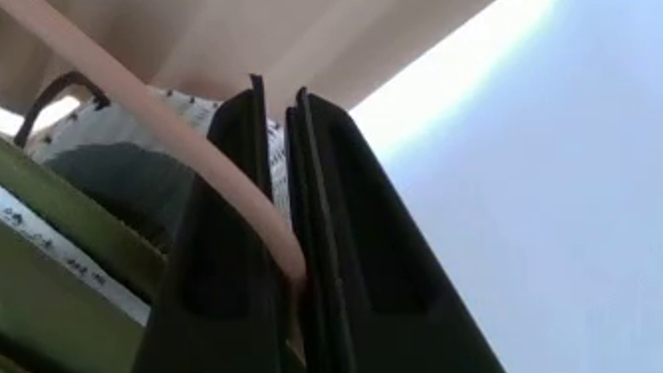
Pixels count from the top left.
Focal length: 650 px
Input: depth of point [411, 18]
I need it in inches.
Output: 38.9 inches
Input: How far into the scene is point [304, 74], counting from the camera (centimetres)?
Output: 109.1 centimetres
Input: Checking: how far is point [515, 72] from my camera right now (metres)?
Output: 0.970 metres
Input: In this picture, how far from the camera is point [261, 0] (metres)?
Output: 0.897 metres
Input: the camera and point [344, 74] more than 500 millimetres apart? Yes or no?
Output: Yes
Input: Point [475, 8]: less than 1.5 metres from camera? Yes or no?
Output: Yes
